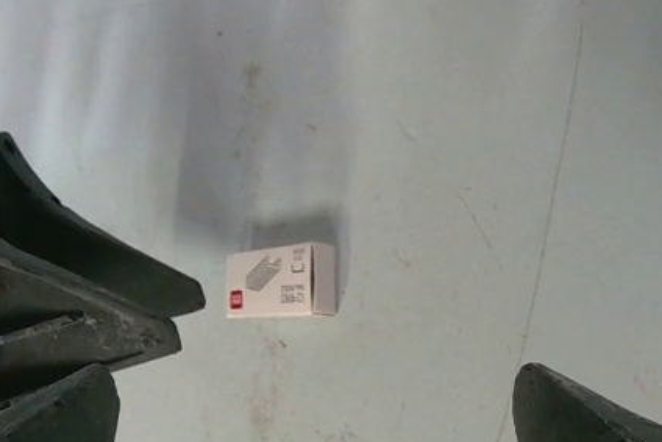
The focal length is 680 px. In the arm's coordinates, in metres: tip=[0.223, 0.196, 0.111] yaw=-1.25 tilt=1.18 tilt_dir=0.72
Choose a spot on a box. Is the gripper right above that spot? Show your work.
Box: pixel (278, 278)
Spot straight below the gripper: (532, 382)
Error right in the picture ≈ -0.102 m
Error up in the picture ≈ 0.045 m
Picture right, in the arm's axes = (cos(yaw), sin(yaw)) = (cos(-1.25), sin(-1.25)) = (0.315, -0.949)
Picture up, in the arm's axes = (-sin(yaw), cos(yaw)) = (0.949, 0.315)
Move = error right * picture right + error up * picture up = -0.102 * (0.315, -0.949) + 0.045 * (0.949, 0.315) = (0.011, 0.111) m
Goal = tip + move = (0.223, 0.196) + (0.011, 0.111) = (0.234, 0.307) m
Length of the move = sqrt(0.011^2 + 0.111^2) = 0.112 m
Lined up (within 0.02 m)? 0.112 >= 0.02, so no
